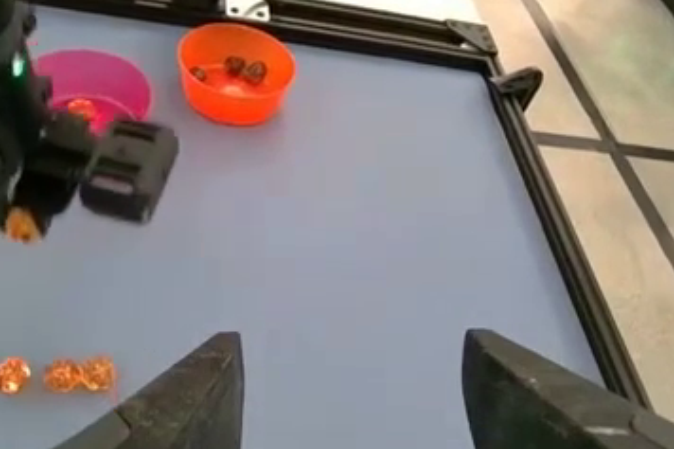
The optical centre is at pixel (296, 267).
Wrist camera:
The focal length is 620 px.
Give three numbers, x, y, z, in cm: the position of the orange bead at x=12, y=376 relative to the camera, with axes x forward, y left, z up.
40.4, 18.1, -7.4
